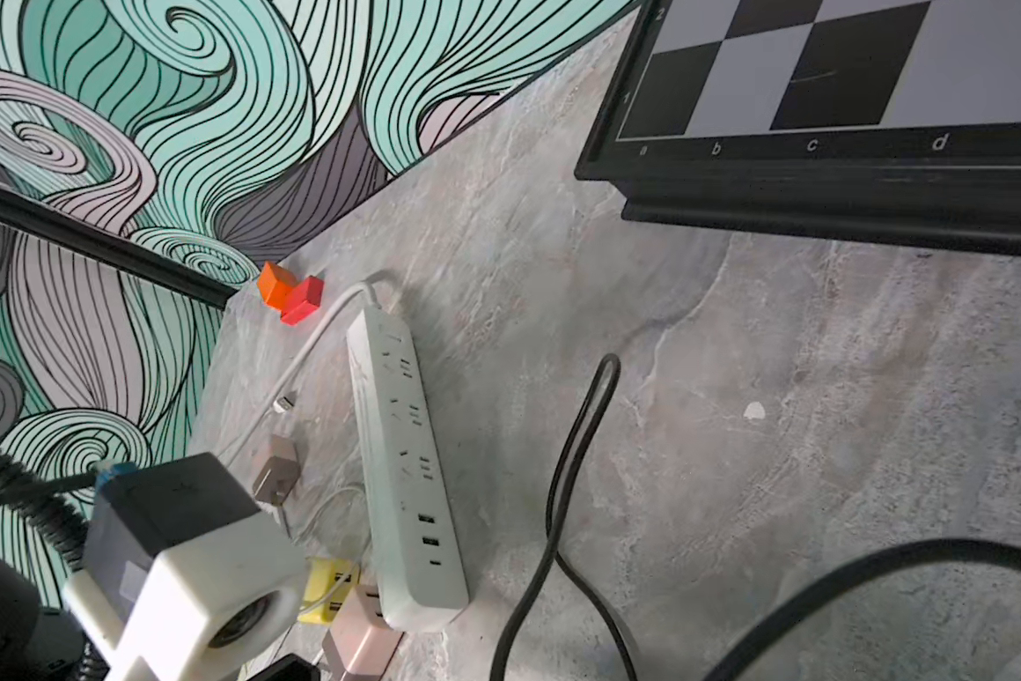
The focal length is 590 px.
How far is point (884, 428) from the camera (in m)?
0.207
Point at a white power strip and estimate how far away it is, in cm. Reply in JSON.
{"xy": [416, 556], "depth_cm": 32.0}
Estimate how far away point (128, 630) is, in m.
0.147
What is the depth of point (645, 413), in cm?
27.8
